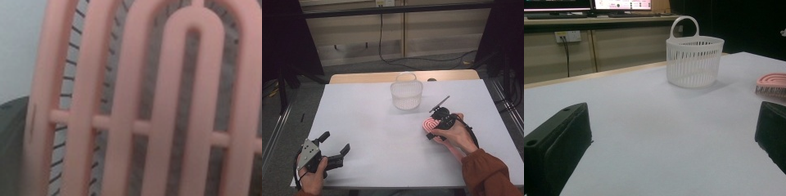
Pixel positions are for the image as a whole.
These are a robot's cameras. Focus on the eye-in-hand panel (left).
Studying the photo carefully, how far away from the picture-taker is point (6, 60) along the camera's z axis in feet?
0.391

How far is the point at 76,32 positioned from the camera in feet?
0.258

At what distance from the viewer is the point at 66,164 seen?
0.071m

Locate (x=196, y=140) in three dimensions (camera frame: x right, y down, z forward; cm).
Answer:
(1.4, 0.9, 6.8)

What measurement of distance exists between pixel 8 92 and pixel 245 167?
8.7cm

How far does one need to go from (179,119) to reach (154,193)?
0.053 ft

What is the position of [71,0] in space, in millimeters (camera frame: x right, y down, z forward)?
(-13, -22, 75)

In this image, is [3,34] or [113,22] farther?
[3,34]

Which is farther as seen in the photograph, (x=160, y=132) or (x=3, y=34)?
(x=3, y=34)

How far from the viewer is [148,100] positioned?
2.87 inches

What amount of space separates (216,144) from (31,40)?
0.257ft

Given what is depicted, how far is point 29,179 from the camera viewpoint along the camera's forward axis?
0.074 metres

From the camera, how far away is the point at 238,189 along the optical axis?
2.61 inches

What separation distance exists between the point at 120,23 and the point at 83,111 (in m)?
0.021

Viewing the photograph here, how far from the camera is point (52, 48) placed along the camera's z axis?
7.5 centimetres

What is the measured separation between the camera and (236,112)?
6.7 cm
